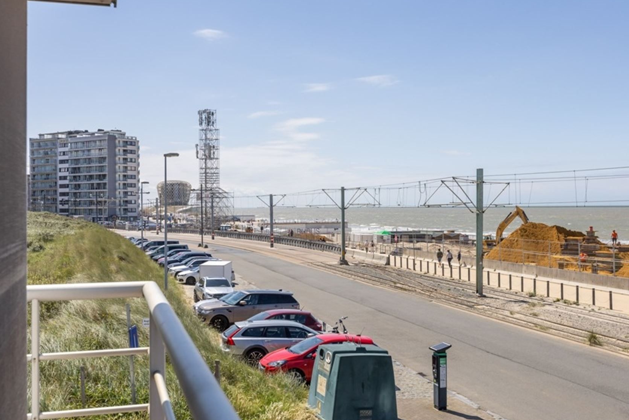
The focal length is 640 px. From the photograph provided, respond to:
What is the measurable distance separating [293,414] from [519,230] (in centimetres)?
4365

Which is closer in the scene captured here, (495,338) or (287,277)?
(495,338)

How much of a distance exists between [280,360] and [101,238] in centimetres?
1902

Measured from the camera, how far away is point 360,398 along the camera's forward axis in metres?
12.9

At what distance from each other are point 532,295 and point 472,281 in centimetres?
679

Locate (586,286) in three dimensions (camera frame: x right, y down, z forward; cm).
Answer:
(1623, 456, 3819)

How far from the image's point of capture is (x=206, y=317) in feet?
78.5

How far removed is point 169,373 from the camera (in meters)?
9.55

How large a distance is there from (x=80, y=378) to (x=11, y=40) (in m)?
6.42

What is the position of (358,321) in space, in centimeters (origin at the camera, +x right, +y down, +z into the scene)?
(175, 443, 2552)

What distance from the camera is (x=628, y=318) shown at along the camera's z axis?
87.4 feet

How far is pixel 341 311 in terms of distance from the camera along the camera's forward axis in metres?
28.3

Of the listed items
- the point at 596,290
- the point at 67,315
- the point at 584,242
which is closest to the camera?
the point at 67,315

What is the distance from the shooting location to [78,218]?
210 ft

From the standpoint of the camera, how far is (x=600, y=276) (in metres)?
37.8

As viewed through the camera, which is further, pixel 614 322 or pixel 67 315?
pixel 614 322

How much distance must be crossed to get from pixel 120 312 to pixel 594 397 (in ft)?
36.8

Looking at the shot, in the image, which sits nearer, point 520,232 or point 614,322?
point 614,322

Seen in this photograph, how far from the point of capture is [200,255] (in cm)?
4578

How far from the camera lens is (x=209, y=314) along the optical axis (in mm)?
23927

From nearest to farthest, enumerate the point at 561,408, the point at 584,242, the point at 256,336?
the point at 561,408 < the point at 256,336 < the point at 584,242

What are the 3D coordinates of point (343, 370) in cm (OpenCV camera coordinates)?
(58, 324, 1299)

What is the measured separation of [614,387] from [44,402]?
14.2 m
